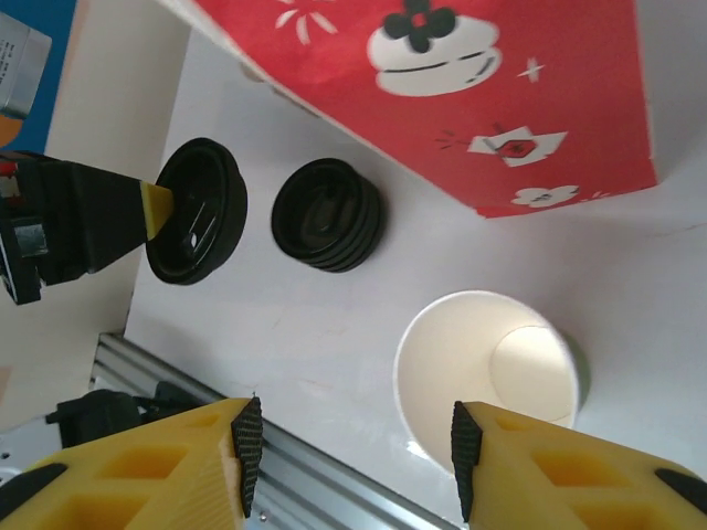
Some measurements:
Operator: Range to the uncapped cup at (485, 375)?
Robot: ~29.5 centimetres.
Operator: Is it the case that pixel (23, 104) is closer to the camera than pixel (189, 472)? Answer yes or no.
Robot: No.
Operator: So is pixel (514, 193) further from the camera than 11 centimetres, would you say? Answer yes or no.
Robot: Yes.
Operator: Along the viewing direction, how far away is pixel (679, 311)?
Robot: ~24.3 centimetres.
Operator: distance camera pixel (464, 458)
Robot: ~8.7 centimetres.
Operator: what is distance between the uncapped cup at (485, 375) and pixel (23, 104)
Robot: ~30.5 centimetres.
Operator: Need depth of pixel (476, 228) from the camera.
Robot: ~32.6 centimetres.
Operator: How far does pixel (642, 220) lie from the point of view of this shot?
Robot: ~26.1 centimetres.
